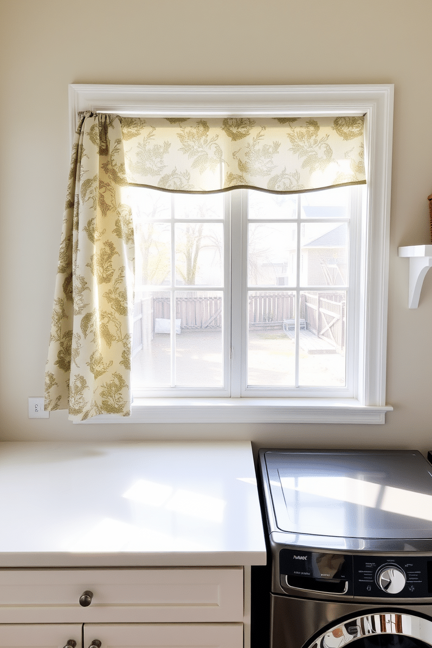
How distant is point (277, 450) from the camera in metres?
2.00

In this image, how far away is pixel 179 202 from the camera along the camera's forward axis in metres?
2.07

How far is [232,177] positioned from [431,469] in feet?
4.27

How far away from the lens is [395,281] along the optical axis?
6.57 feet

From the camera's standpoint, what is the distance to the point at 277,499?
160 centimetres

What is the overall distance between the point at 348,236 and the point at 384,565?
123 cm

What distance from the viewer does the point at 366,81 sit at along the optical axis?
1.91 metres

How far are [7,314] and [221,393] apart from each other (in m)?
0.91

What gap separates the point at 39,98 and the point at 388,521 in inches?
74.2

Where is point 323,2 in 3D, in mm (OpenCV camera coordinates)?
(400, -1190, 1890)

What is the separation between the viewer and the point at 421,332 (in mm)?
2024

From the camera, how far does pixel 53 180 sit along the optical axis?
196 cm

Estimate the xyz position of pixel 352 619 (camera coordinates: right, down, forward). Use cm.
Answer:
(36, 77, 135)

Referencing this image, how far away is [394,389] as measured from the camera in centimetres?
205

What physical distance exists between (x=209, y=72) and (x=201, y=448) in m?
1.42

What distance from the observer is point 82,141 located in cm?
186

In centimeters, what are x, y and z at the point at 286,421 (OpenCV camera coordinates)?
(28, 39, 205)

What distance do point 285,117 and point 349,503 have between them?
1.40 metres
